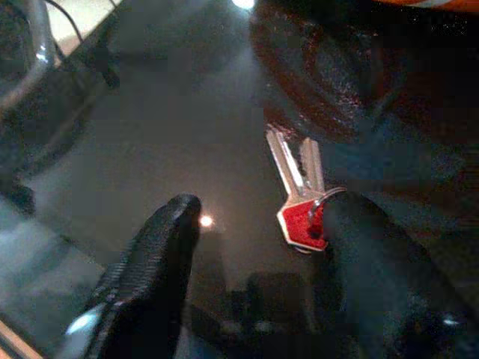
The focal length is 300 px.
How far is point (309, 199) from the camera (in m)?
0.117
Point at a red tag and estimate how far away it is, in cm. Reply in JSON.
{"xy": [304, 235], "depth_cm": 11.1}
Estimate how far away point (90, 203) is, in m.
0.143
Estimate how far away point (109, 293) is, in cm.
6.1
